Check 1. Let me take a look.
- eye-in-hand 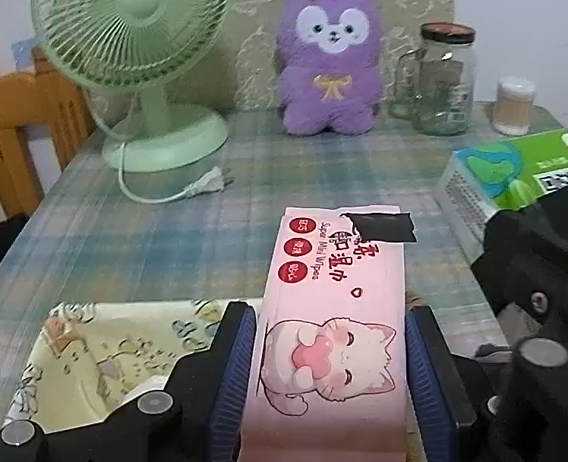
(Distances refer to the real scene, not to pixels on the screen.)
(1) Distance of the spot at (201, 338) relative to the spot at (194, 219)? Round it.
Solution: 24cm.
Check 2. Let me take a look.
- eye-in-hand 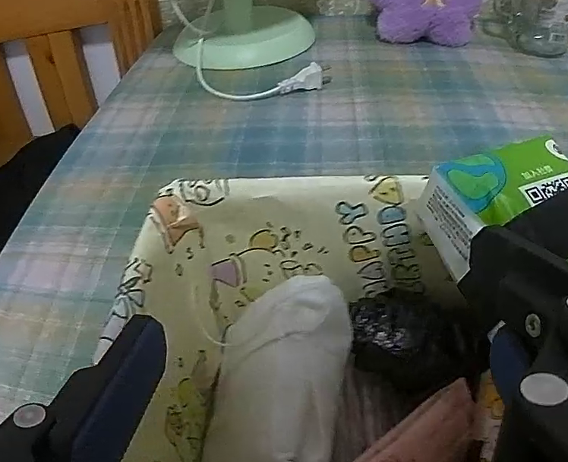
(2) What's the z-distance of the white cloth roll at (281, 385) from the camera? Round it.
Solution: 15cm.
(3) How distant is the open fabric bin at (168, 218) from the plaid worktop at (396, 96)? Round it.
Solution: 31cm.
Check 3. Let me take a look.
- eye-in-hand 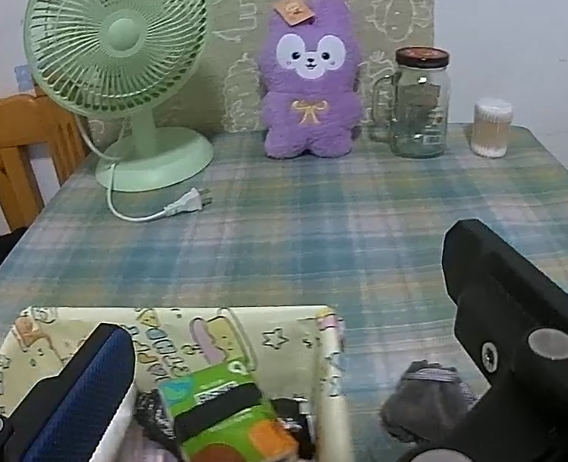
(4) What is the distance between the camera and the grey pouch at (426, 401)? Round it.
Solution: 27cm.
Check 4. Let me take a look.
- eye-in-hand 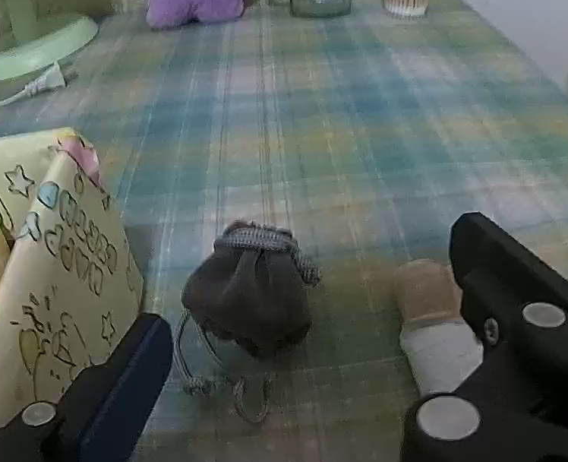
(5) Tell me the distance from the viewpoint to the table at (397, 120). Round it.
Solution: 34cm.
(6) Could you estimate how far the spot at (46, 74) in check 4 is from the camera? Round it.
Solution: 42cm.
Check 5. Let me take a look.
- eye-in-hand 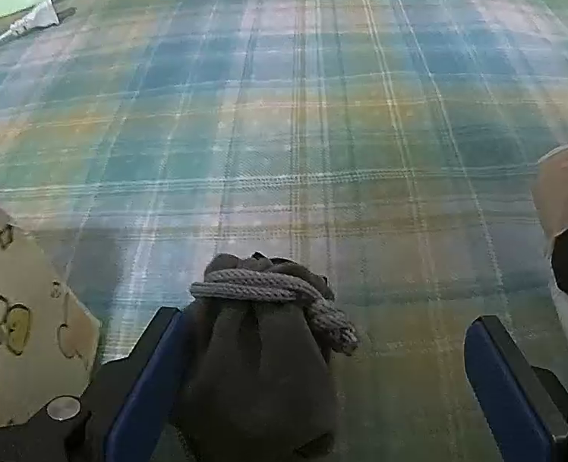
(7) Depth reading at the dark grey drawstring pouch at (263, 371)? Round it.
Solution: 11cm.
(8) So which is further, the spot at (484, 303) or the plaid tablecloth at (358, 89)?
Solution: The plaid tablecloth at (358, 89).
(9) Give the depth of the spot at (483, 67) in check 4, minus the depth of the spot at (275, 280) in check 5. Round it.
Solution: 27cm.
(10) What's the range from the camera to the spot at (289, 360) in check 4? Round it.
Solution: 20cm.
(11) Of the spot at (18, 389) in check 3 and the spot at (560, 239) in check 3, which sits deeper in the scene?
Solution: The spot at (560, 239) in check 3.
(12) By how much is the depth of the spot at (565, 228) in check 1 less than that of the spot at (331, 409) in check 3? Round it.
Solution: 9cm.
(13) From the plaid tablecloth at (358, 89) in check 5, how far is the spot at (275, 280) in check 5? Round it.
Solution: 14cm.
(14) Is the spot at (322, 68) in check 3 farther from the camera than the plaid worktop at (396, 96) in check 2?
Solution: Yes.
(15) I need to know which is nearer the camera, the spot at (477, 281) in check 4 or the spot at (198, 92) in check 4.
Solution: The spot at (477, 281) in check 4.
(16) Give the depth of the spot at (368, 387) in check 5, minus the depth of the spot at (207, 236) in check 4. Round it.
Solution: -13cm.
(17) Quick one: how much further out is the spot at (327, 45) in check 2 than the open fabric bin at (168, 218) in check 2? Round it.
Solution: 34cm.
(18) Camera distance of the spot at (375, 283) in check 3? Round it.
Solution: 41cm.
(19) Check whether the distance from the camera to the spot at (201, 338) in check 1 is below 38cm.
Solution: Yes.
